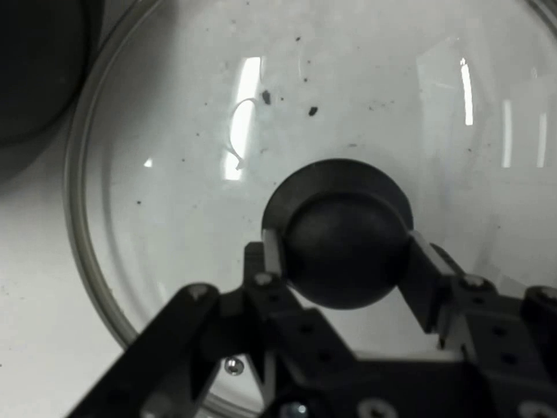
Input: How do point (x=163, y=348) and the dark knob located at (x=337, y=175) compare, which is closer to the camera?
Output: That would be point (x=163, y=348).
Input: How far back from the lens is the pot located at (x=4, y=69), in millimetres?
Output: About 125 mm from the camera.
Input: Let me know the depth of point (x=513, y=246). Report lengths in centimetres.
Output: Approximately 20.4 cm.
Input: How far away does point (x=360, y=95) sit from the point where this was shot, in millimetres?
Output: That's 195 mm.
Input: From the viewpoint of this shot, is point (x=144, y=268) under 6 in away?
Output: No
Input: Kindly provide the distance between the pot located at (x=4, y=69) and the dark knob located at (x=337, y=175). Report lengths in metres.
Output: Around 0.114 m, point to point.
